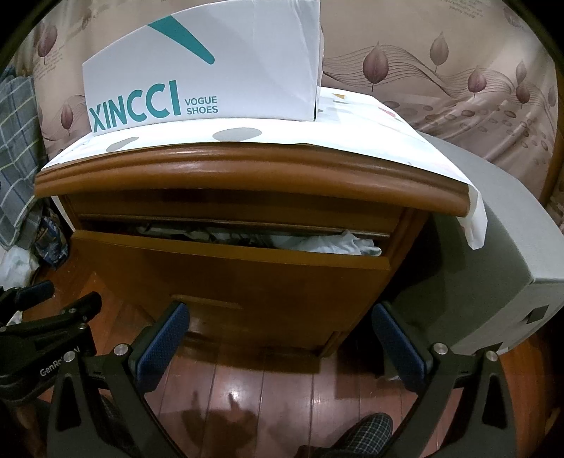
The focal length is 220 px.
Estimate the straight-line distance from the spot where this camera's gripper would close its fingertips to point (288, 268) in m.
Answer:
0.05

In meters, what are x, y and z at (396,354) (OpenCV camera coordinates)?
(0.049, 0.049, 0.075)

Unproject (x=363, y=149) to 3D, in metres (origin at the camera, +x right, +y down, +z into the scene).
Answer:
(0.046, -0.051, 0.110)

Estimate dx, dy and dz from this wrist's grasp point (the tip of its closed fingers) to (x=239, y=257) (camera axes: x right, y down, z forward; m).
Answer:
(-0.036, -0.023, 0.048)

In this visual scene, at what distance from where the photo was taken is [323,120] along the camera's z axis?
6.33 inches

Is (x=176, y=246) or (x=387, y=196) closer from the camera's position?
(x=387, y=196)

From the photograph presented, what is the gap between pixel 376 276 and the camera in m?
0.18

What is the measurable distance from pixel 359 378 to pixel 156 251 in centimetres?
48.8

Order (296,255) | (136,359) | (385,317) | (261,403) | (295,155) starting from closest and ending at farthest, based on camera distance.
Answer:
(136,359) → (385,317) → (295,155) → (296,255) → (261,403)

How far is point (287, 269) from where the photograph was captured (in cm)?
17.9

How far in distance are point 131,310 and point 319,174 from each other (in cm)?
65.9

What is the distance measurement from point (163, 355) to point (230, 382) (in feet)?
1.37

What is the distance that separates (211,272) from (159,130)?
0.14 metres

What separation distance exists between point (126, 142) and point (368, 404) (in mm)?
602

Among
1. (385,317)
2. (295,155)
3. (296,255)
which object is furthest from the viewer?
(296,255)

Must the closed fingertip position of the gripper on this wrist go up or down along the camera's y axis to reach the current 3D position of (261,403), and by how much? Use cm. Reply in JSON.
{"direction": "down", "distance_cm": 30.9}

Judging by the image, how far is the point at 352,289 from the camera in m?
0.20

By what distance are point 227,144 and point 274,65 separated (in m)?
0.08

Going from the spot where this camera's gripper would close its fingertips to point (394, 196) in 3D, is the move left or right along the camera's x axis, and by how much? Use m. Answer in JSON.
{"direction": "right", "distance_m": 0.067}

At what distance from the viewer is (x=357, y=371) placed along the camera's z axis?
0.42m

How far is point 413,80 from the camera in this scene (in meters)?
0.31

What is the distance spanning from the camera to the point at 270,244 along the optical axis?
207mm

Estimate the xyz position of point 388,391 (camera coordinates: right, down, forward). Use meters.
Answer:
(0.255, 0.360, 0.379)

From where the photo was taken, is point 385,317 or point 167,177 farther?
point 167,177

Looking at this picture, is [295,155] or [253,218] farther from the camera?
[253,218]

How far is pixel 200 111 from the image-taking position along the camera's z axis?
0.15 metres

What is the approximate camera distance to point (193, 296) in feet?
0.78
